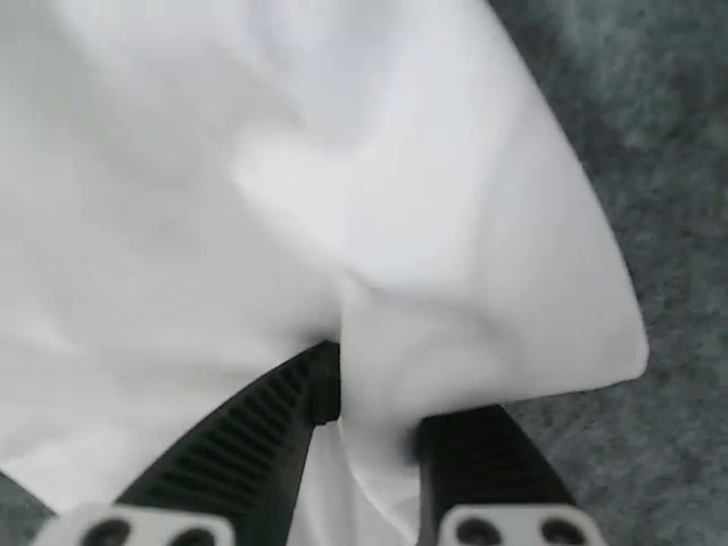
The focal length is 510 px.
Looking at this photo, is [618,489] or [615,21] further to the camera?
[618,489]

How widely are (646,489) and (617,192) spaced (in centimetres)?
8.8

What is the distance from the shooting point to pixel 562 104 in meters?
0.095

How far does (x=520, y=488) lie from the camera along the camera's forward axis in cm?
8.5

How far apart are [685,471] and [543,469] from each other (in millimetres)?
75

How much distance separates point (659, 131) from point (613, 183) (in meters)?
0.012

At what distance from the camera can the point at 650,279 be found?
0.366 ft

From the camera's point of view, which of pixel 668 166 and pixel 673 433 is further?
pixel 673 433

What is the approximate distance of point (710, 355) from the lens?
0.121 metres

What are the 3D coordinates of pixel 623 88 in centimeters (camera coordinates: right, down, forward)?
(4.5, -3.4, 9.4)

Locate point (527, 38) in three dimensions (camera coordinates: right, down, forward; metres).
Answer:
(0.027, -0.041, 0.090)

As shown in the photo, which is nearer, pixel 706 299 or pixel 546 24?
pixel 546 24

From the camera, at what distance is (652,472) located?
0.453ft

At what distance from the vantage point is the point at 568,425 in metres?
0.131

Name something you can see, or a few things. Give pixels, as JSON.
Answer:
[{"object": "white shirt", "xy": [286, 181]}]

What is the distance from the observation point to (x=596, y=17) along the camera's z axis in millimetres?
88

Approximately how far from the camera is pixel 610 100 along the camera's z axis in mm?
95
